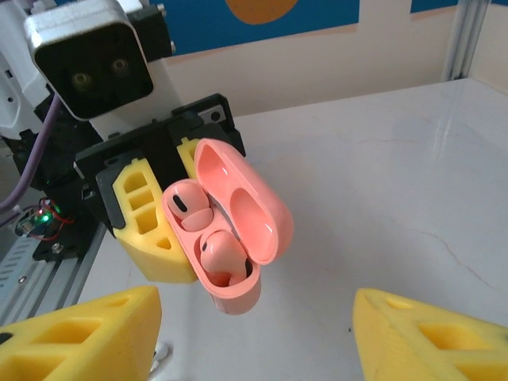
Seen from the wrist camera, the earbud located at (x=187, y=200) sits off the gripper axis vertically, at 1.5 centimetres up.
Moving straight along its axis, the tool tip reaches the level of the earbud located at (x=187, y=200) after 3.7 centimetres.
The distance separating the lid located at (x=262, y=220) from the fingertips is 2.7 centimetres.
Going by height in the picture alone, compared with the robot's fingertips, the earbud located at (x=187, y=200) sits higher.
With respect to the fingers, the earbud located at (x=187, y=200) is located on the left.
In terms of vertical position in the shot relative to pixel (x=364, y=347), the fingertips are further up.
